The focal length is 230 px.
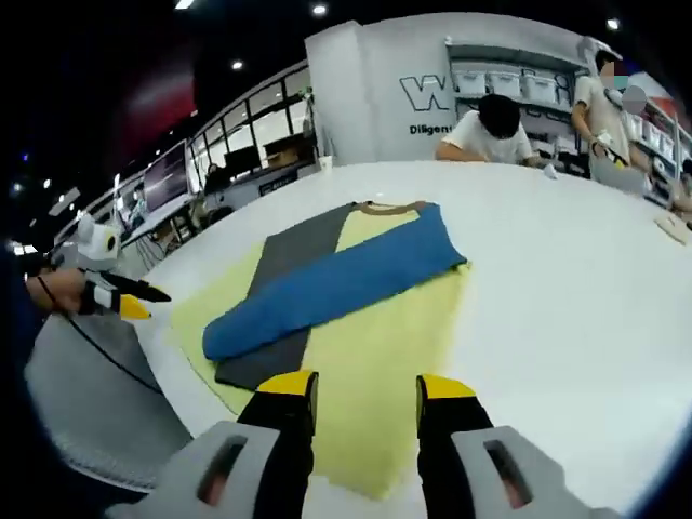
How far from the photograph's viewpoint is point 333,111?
2253 millimetres

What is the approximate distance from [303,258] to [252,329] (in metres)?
0.14

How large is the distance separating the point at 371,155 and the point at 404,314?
2684mm

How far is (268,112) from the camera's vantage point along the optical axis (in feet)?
10.90

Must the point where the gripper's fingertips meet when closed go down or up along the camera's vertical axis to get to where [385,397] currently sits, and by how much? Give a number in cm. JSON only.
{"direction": "down", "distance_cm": 3.5}

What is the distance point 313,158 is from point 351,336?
2.78 m

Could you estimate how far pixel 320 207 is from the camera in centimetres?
55.7

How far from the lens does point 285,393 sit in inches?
3.18

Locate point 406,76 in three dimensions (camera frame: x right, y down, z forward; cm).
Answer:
(56.4, -223.8, 190.8)

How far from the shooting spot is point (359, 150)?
2.48 m

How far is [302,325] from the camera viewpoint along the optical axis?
0.701ft

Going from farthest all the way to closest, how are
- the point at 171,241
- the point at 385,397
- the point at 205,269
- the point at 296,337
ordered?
the point at 171,241 → the point at 205,269 → the point at 296,337 → the point at 385,397

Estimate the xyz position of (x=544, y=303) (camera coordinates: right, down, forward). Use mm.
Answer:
(190, 35, 173)

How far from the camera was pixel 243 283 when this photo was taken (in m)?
0.31

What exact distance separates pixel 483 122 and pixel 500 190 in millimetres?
642

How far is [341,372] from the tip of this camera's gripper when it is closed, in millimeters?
52

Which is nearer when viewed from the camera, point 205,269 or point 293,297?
point 293,297

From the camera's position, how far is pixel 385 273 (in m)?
0.26

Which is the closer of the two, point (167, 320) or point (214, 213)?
point (167, 320)

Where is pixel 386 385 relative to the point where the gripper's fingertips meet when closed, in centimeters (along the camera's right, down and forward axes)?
(1.0, 2.9, 2.1)

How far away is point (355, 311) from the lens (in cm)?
22.1

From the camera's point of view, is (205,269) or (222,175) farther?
(222,175)

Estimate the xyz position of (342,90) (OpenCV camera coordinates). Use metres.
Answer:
(-0.179, -2.097, 2.080)

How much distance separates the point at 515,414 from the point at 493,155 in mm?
1234

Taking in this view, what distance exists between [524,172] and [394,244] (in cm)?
79.2

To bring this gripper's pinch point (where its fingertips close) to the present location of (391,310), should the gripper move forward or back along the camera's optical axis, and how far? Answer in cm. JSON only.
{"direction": "forward", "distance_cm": 8.5}

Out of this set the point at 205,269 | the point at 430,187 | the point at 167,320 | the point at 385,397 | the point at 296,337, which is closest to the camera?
the point at 385,397
